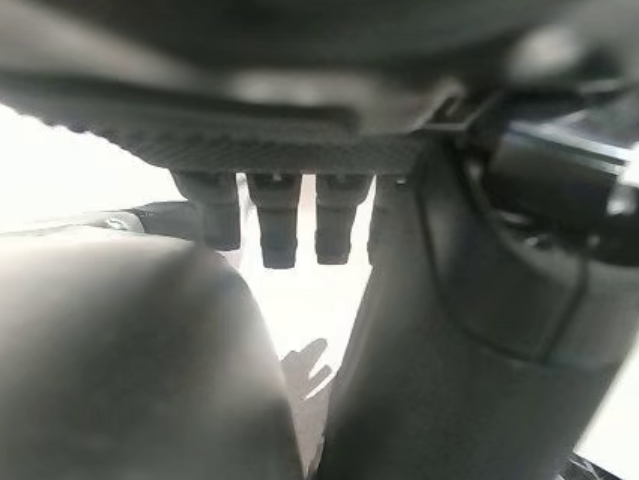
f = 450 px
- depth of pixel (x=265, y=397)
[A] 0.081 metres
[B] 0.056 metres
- [A] 0.081 metres
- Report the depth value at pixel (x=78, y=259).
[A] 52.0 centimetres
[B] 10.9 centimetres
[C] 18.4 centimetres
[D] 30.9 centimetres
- [B] 10.9 centimetres
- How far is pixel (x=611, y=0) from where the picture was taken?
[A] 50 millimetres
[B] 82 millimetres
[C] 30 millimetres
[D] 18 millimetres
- [A] 50 millimetres
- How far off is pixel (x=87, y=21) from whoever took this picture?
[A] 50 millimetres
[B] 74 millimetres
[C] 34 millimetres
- [A] 50 millimetres
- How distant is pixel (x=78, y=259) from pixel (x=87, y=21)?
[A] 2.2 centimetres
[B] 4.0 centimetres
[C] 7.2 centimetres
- [C] 7.2 centimetres
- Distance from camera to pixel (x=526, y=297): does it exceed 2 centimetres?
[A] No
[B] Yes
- [B] Yes
